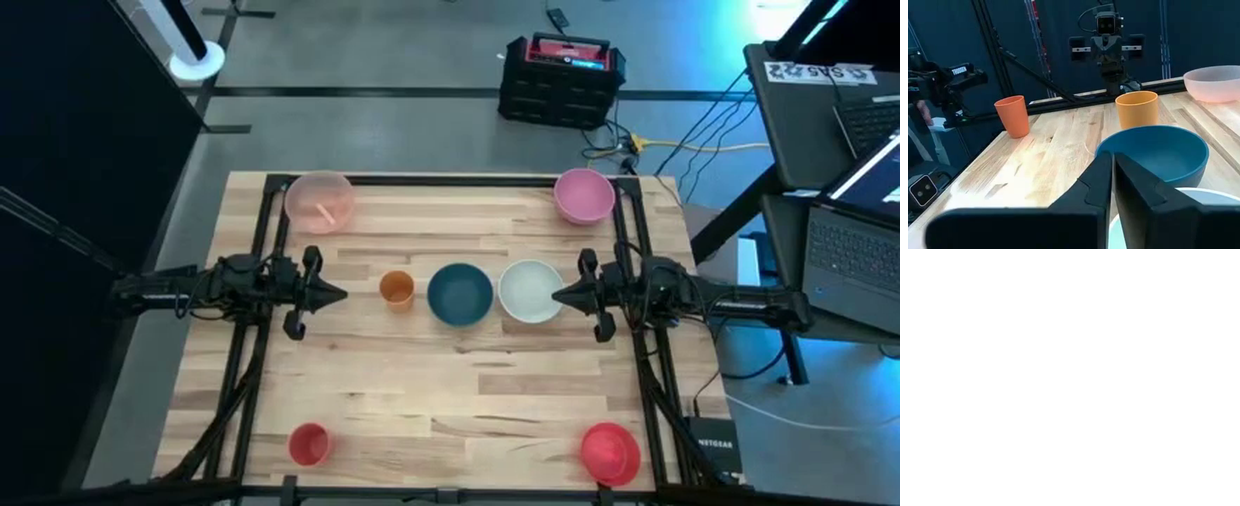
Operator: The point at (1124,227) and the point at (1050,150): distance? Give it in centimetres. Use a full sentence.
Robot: The real-world distance between the point at (1124,227) and the point at (1050,150) is approximately 44.8 cm.
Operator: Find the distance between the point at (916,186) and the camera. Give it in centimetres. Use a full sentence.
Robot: The estimated depth of the point at (916,186) from the camera is 40.3 cm.
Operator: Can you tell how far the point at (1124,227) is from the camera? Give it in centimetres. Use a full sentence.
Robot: The camera depth at the point at (1124,227) is 8.3 cm.
